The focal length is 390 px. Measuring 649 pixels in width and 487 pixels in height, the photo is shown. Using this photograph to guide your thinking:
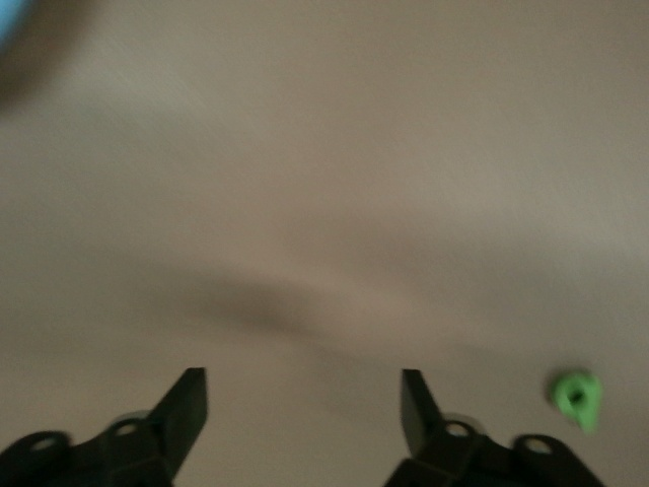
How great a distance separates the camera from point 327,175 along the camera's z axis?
0.203m

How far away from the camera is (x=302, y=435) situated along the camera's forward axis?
0.762ft

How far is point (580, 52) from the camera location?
0.195 metres

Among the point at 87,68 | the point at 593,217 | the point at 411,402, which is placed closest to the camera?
the point at 411,402

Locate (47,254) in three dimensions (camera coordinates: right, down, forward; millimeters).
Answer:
(-148, 3, 206)

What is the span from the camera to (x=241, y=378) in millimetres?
223

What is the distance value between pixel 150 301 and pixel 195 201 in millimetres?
61

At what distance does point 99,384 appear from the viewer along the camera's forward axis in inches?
8.68

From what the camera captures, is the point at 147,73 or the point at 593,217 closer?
the point at 147,73

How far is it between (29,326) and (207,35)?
0.593ft

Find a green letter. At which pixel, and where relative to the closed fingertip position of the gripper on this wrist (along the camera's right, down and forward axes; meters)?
(578, 395), offset (0.159, 0.025, 0.066)

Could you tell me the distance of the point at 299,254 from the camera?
21.1cm

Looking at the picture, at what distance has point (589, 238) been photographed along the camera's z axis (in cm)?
21.4

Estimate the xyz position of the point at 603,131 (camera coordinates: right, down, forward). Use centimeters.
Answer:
(14.4, -6.1, 20.3)

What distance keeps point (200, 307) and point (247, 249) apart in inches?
1.67

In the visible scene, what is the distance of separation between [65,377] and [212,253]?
0.367ft

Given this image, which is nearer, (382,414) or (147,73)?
(147,73)

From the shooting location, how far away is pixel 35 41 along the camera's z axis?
17.8 centimetres
